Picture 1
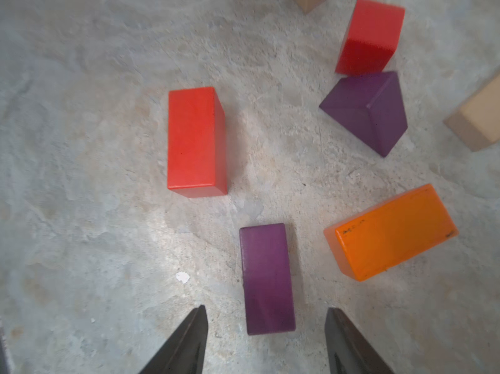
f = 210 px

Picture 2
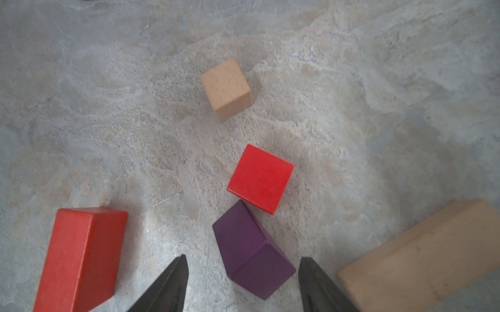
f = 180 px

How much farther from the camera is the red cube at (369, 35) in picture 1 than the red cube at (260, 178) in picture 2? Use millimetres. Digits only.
28
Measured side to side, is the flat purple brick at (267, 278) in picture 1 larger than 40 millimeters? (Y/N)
N
